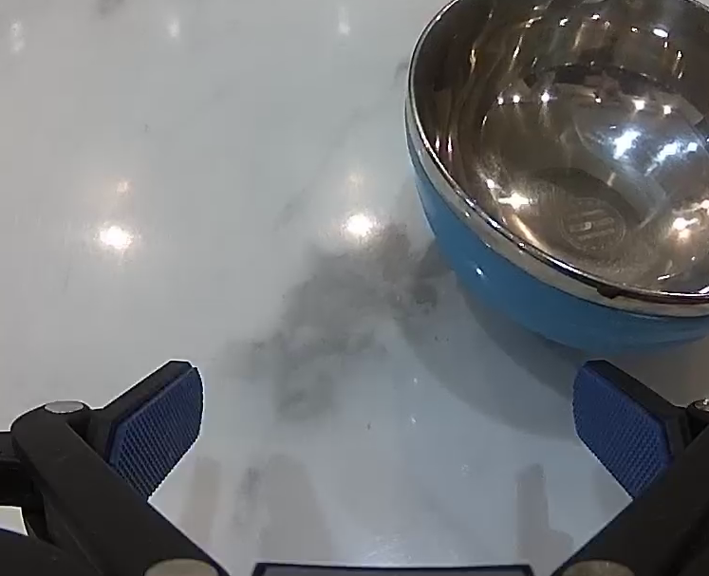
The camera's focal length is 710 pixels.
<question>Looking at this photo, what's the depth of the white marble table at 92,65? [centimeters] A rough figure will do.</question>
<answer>It's 28 centimeters away.</answer>
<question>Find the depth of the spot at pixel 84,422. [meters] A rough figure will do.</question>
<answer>Maybe 0.10 meters.</answer>
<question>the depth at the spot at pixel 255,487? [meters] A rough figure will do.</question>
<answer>Around 0.19 meters.</answer>
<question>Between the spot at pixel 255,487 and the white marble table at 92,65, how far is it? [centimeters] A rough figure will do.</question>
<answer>Roughly 19 centimeters.</answer>
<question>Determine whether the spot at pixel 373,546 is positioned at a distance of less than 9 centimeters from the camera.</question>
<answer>Nope.</answer>
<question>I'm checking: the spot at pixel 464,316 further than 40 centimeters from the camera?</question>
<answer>Nope.</answer>
